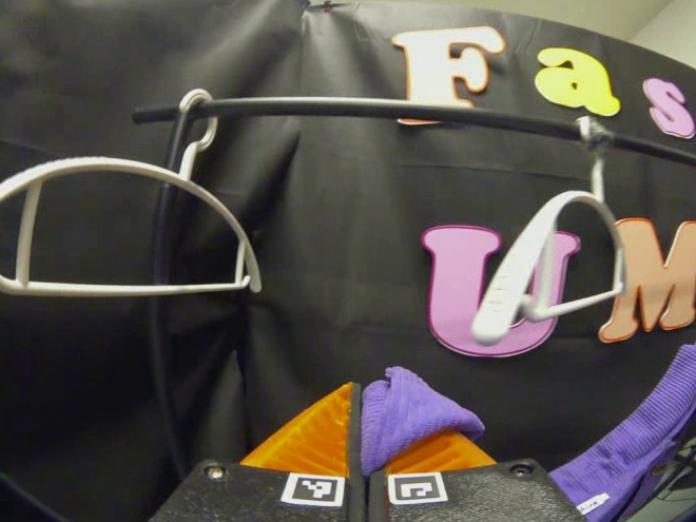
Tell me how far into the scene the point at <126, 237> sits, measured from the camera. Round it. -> Roughly 34 cm from the viewpoint.
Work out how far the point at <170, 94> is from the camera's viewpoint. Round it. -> I'd estimate 36 cm.
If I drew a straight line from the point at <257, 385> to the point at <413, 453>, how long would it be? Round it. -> Straight line: 60 cm.
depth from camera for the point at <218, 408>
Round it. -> The depth is 56 cm.
